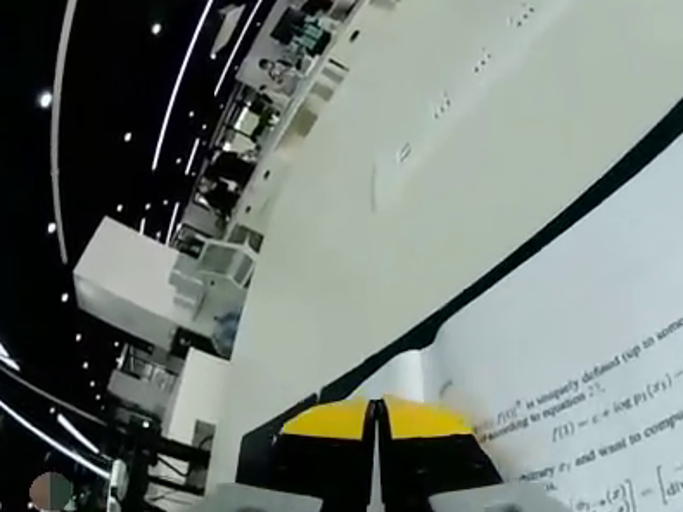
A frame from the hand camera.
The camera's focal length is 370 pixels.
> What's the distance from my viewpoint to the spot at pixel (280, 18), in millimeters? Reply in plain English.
Along the camera's viewing axis, the spot at pixel (280, 18) is 4743 mm out.
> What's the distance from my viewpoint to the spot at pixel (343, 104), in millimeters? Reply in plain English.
Along the camera's viewing axis, the spot at pixel (343, 104) is 603 mm out.
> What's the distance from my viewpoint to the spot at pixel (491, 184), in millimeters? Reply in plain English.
Along the camera's viewing axis, the spot at pixel (491, 184) is 146 mm out.
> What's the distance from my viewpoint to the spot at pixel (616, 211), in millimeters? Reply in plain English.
Along the camera's viewing axis, the spot at pixel (616, 211) is 74 mm out.
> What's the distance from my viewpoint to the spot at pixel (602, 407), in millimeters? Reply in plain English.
Along the camera's viewing axis, the spot at pixel (602, 407) is 59 mm out.
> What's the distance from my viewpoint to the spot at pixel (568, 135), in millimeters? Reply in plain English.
Along the camera's viewing axis, the spot at pixel (568, 135) is 112 mm out.
